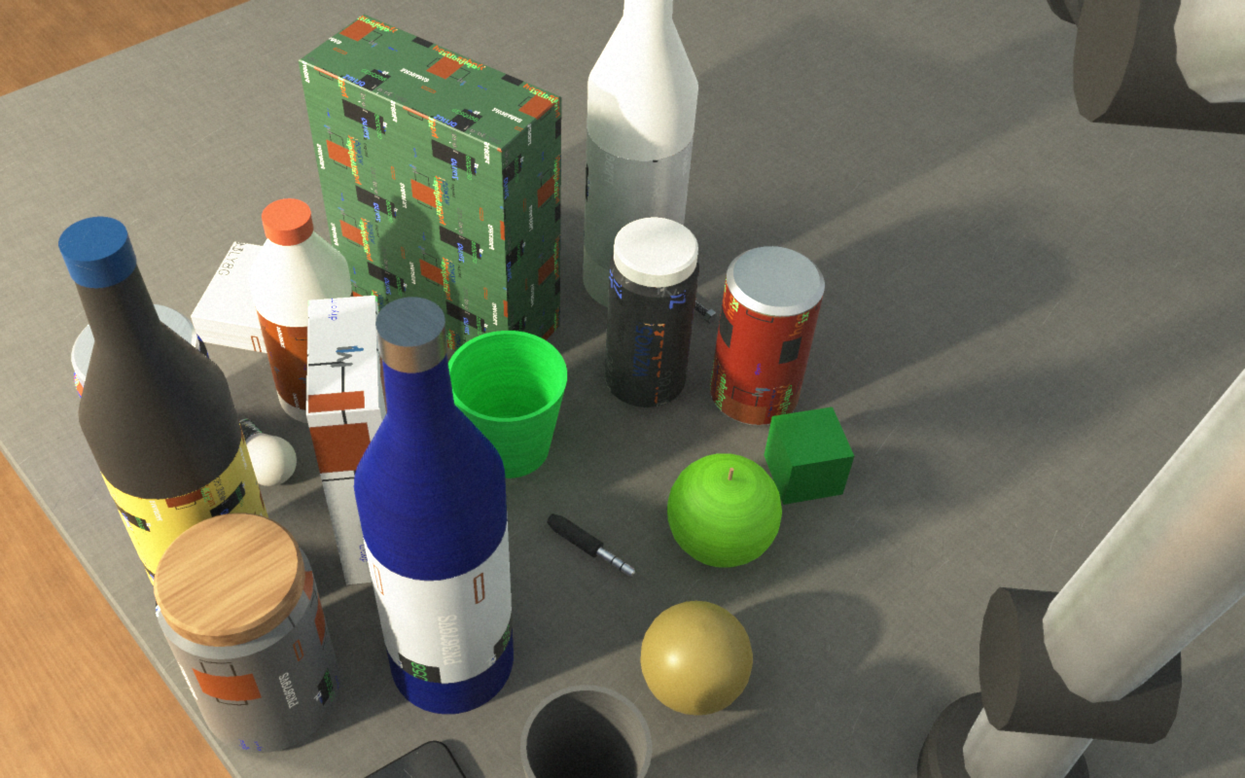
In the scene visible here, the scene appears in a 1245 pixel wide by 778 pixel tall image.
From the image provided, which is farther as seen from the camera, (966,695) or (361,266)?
(361,266)

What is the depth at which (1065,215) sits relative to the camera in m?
1.068

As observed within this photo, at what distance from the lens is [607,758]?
0.677m

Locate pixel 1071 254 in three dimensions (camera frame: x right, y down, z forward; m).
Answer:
(0.375, -0.112, 1.036)

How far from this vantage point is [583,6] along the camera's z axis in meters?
1.246

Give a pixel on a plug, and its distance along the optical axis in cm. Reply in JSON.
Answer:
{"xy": [586, 543], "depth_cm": 81.5}

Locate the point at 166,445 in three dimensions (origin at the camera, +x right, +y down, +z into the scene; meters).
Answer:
(-0.231, 0.029, 0.629)

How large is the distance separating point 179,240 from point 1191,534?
0.805 m

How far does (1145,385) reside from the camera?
3.094 ft

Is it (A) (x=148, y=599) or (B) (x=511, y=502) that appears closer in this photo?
(A) (x=148, y=599)

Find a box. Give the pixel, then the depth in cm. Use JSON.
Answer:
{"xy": [344, 411], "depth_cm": 67.1}

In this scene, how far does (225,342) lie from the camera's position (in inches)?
36.41

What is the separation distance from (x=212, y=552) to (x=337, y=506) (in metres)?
0.097

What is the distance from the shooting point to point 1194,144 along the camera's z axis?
1.141m

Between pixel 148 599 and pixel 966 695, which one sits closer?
pixel 966 695

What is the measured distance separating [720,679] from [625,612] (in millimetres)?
105

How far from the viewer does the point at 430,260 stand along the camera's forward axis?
34.41 inches

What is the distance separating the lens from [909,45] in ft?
4.023

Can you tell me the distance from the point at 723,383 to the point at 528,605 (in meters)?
0.213
